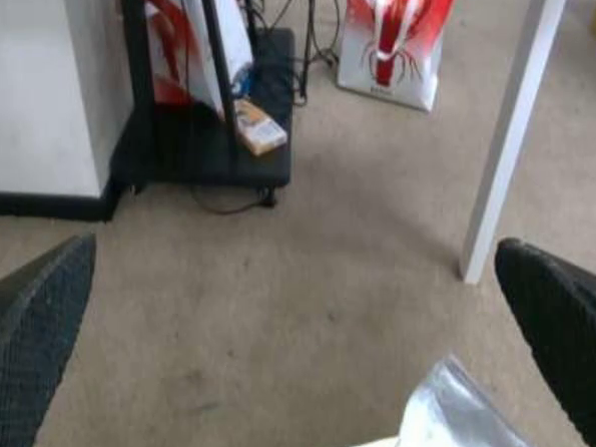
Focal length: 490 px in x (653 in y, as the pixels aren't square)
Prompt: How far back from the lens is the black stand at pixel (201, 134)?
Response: 117.6 cm, roughly.

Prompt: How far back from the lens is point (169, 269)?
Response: 98.3 cm, roughly.

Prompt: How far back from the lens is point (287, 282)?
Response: 98.8 cm, roughly.

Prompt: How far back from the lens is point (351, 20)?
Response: 143.7 cm, roughly.

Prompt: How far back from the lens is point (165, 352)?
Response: 85.1 cm, roughly.

